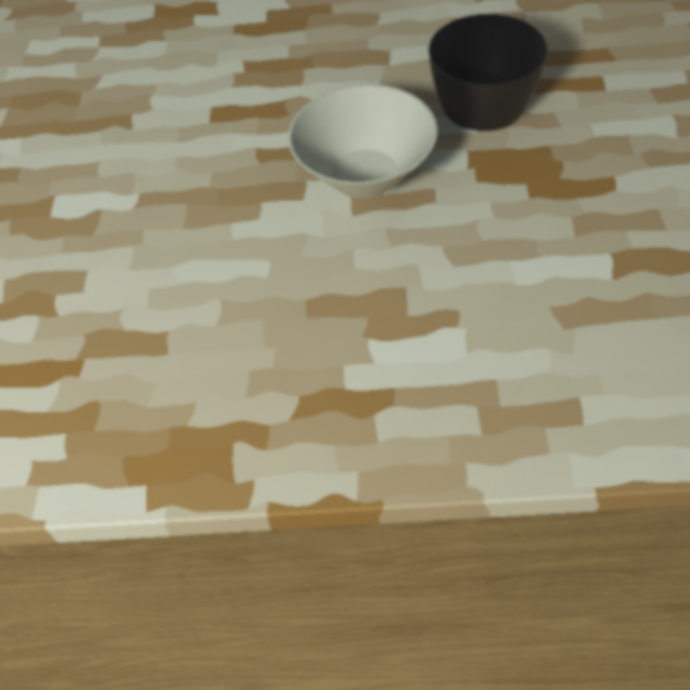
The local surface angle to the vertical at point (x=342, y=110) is 34 degrees.
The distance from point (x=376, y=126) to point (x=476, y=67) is 6 inches.
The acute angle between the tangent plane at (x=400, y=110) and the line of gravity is 33 degrees.
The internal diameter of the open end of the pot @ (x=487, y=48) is 5 inches.
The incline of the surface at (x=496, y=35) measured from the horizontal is 80 degrees.
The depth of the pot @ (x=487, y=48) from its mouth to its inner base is 3 inches.
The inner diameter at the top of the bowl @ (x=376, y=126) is 6 inches.
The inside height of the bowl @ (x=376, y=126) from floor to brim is 2 inches.
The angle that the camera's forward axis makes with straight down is 36 degrees.
